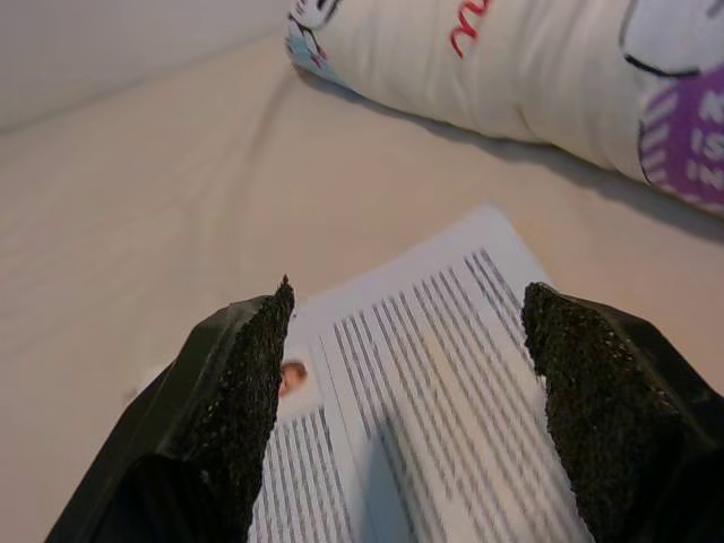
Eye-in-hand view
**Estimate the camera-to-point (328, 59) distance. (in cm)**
43.0 centimetres.

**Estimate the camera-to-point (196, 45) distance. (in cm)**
85.9 centimetres.

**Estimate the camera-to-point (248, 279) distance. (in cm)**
30.4 centimetres.

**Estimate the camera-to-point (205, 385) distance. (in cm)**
6.6 centimetres.

